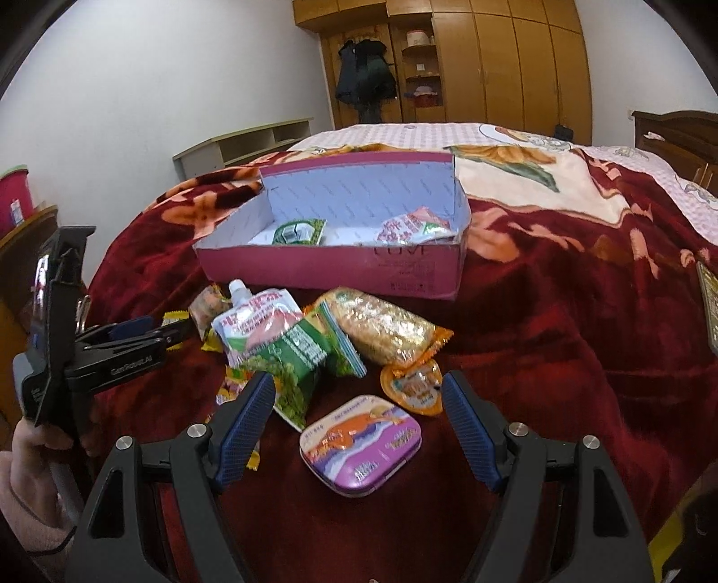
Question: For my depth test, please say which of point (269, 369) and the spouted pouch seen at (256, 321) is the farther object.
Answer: I think the spouted pouch seen at (256, 321).

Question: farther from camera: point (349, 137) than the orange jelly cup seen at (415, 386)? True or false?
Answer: True

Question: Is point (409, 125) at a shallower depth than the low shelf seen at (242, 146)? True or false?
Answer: True

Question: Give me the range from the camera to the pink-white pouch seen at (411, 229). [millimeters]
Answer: That's 242 millimeters.

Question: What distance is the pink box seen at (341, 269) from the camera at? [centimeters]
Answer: I'd say 22.1 centimeters.

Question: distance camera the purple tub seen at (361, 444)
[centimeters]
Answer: That's 12.3 centimeters.

